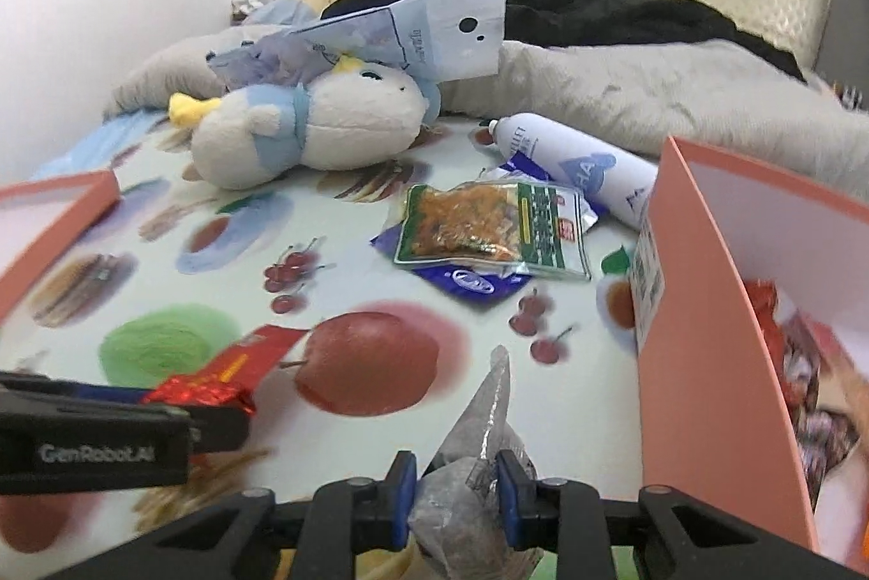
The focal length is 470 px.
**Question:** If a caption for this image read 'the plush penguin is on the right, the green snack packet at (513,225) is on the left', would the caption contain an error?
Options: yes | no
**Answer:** yes

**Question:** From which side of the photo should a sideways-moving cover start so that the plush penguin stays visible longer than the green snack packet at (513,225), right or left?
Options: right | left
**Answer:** right

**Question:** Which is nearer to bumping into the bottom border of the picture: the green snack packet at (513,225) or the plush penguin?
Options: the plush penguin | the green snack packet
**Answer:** the green snack packet

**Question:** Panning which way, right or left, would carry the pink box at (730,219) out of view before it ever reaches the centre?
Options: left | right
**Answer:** left

